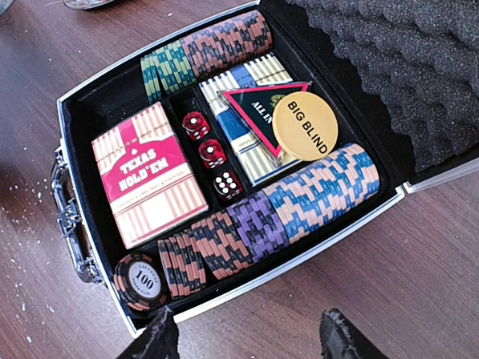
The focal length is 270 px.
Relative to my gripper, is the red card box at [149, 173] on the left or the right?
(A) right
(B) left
(B) left
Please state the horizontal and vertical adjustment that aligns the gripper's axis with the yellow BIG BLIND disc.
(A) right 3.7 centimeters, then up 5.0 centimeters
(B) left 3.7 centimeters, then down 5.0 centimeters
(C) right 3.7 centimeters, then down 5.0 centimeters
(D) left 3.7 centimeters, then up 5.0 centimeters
(A) right 3.7 centimeters, then up 5.0 centimeters
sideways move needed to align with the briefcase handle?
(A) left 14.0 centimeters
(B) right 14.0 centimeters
(A) left 14.0 centimeters
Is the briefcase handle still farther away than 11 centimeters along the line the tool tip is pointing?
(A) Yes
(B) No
(B) No
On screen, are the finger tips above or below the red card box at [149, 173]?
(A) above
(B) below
(B) below
